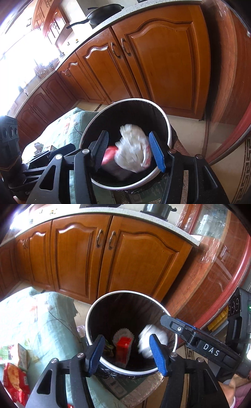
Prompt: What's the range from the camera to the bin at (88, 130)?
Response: Close to 225 mm.

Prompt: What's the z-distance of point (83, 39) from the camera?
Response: 497 mm from the camera.

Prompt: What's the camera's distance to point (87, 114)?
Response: That's 359 mm.

